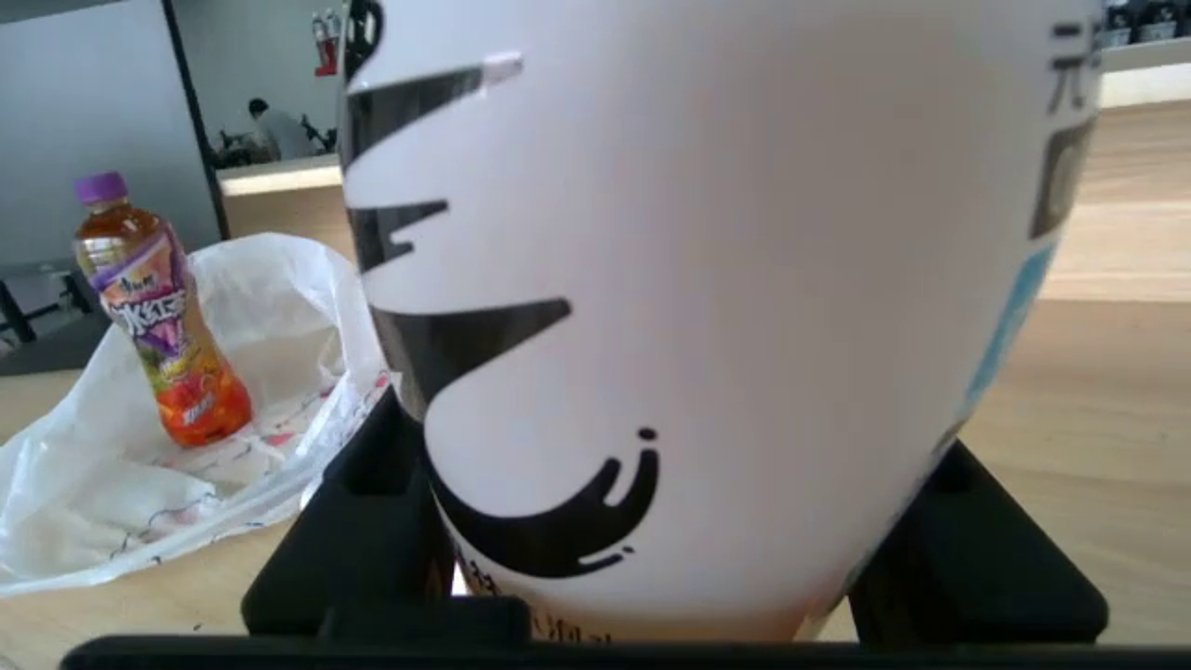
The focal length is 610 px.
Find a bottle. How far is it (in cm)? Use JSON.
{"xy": [131, 254], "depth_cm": 46.1}
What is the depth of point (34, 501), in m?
0.421
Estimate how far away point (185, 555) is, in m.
0.389
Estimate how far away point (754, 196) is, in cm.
4.9
